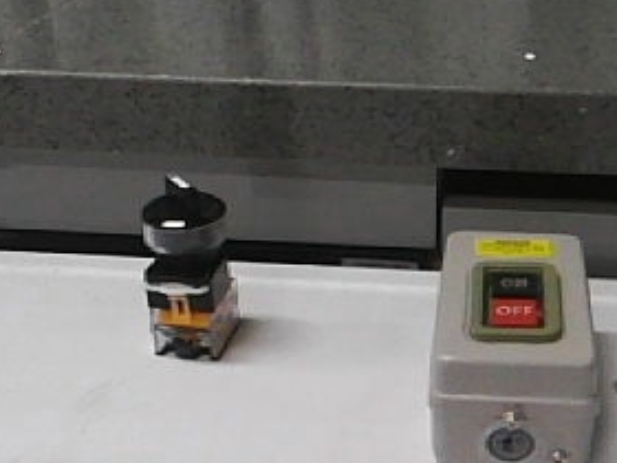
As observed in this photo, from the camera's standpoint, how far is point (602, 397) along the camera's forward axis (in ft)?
1.42

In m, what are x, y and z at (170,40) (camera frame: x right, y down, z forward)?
(-0.070, -0.097, 0.565)

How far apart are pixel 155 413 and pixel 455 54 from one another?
22.8 centimetres

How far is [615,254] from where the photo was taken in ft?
1.70

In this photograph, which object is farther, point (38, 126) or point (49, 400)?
point (38, 126)

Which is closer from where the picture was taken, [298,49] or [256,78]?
[256,78]

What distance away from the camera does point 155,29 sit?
1.926 ft

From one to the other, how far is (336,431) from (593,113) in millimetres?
183

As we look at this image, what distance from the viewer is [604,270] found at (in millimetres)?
523

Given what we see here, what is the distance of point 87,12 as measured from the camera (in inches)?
24.56

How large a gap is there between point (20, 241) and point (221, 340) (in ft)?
0.52

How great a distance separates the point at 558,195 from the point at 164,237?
0.636 ft

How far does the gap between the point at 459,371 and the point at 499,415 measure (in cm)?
2.2

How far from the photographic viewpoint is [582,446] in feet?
1.25

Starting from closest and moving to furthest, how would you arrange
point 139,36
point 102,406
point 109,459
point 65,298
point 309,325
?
point 109,459, point 102,406, point 309,325, point 65,298, point 139,36

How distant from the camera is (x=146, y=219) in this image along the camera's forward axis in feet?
1.49

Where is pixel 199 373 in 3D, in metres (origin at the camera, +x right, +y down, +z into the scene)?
(-0.047, 0.061, 0.466)

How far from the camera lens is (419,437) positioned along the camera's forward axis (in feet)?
1.37

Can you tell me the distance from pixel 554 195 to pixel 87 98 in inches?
8.96

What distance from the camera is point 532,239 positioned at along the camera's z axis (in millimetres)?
447

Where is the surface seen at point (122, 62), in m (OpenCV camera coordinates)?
(-0.090, -0.081, 0.536)

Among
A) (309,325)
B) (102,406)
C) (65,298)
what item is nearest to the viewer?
(102,406)

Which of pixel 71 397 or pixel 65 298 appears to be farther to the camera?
pixel 65 298
